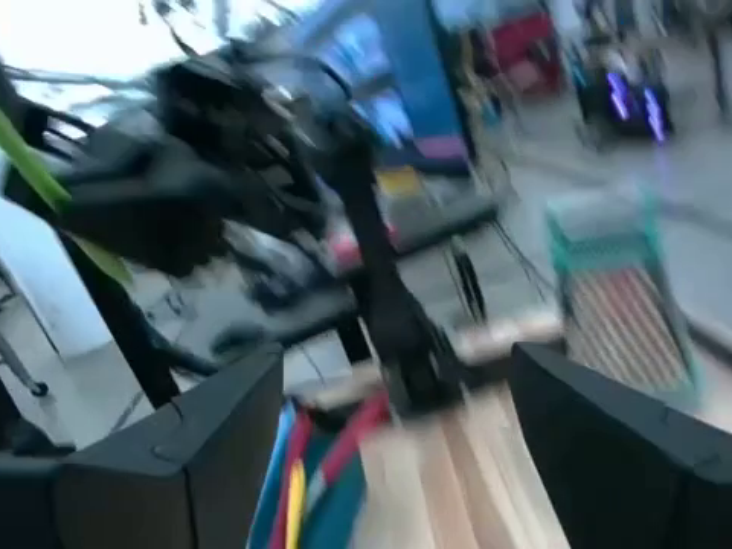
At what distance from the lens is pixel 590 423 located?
77mm

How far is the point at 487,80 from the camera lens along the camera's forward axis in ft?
19.039

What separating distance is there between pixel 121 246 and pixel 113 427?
3155mm

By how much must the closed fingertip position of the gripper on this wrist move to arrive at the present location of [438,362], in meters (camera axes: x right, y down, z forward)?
(0.099, 0.111, 0.622)

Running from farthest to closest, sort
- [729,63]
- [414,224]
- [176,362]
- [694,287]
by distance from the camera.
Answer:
[729,63] > [694,287] > [414,224] > [176,362]

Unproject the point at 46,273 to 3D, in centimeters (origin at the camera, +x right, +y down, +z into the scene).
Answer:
(-264.5, -0.6, 397.7)

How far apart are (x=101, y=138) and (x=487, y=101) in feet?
20.442

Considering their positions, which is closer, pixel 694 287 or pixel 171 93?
pixel 171 93

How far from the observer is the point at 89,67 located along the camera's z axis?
4.264 metres

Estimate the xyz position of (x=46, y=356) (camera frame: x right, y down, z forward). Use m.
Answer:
(-2.961, 0.756, 4.447)

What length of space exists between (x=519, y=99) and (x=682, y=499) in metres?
6.494

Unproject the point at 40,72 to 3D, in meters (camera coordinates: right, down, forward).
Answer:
(-2.793, -1.731, 4.115)

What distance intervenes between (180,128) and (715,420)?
1.998 ft

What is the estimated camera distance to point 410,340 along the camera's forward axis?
691mm

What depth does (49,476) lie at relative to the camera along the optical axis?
3.5 centimetres

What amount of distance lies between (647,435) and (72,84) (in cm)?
523.9

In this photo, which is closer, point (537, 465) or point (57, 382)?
point (537, 465)

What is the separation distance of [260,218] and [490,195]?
934mm

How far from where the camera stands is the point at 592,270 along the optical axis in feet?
1.834

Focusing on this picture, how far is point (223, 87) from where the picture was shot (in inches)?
10.73

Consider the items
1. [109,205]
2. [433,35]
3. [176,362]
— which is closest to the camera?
[109,205]

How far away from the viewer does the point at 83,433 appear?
2.928 m

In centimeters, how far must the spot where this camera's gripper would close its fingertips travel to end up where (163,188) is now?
16.1

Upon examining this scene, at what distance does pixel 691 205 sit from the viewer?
3.056m

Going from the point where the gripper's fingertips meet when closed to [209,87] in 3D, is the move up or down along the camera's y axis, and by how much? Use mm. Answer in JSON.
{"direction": "up", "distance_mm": 123}

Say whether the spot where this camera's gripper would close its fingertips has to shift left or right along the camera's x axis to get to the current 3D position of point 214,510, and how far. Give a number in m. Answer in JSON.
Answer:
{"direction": "left", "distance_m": 0.028}

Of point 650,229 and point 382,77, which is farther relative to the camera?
point 382,77
